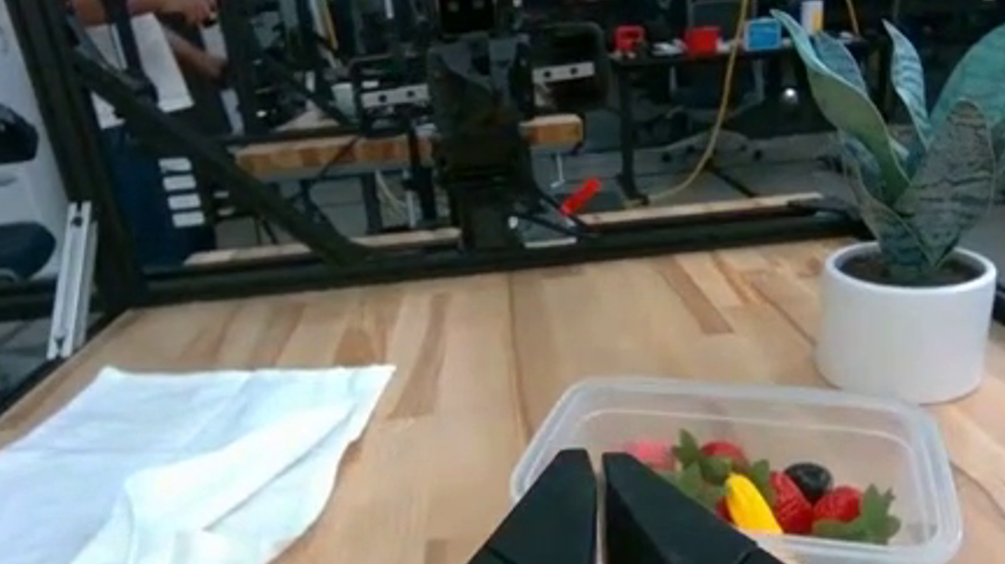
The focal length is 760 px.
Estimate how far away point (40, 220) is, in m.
2.764
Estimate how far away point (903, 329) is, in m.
0.453
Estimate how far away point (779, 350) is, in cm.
54.0
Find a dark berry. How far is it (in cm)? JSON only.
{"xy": [812, 476], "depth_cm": 36.0}
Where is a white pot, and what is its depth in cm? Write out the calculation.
Location: (901, 346)
Edge pixels: (823, 317), (988, 330)
Span in the image = √((988 − 823)² + (330 − 317)²) = 166 px
True span ≈ 9.9 cm
Depth = focal length × true span ÷ span in the image = 760 × 9.9 ÷ 166 = 45.3 cm
